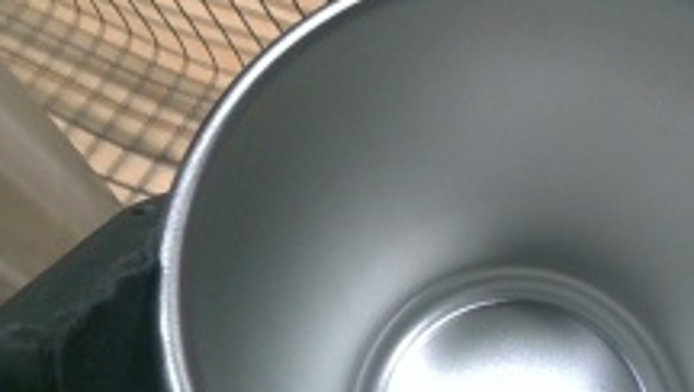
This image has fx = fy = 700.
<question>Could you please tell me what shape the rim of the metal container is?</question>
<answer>The rim of the metal container is round.</answer>
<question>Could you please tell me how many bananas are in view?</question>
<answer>No bananas.</answer>
<question>Distance of the surface at (101, 152) from the lens? Measure in cm. Answer in JSON.</question>
<answer>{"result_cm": 26}</answer>
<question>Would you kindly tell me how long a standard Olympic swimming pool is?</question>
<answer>A standard Olympic swimming pool is 50 metres long.</answer>
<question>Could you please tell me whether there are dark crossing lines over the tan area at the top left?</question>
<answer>Yes, there are dark crossing lines over the tan area.</answer>
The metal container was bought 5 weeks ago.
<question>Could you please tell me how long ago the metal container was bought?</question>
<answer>The metal container was bought 5 weeks ago.</answer>
